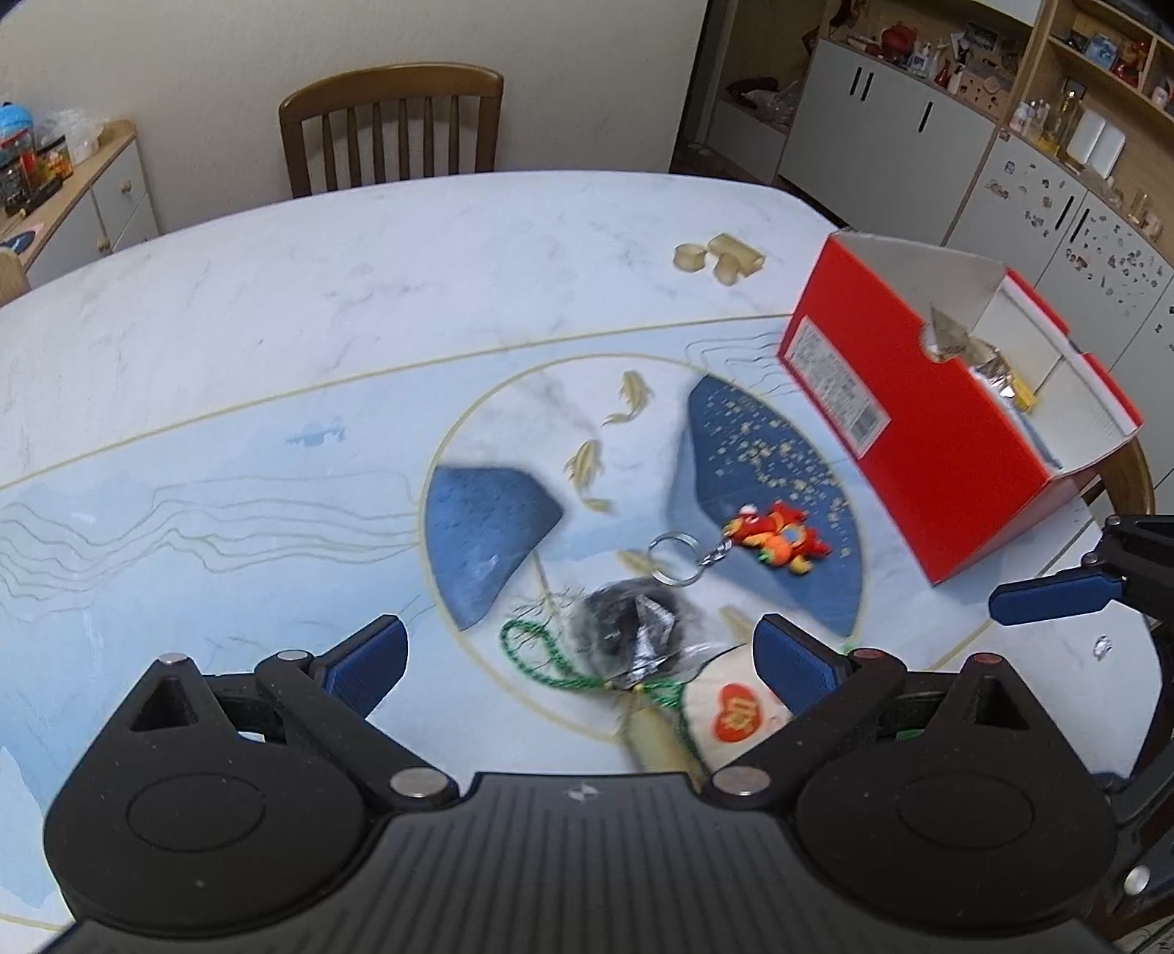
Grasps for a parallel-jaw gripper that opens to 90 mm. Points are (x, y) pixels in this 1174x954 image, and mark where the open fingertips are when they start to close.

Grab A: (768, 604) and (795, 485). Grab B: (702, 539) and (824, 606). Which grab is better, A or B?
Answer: A

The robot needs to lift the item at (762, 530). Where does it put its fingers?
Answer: [[757, 576], [797, 505]]

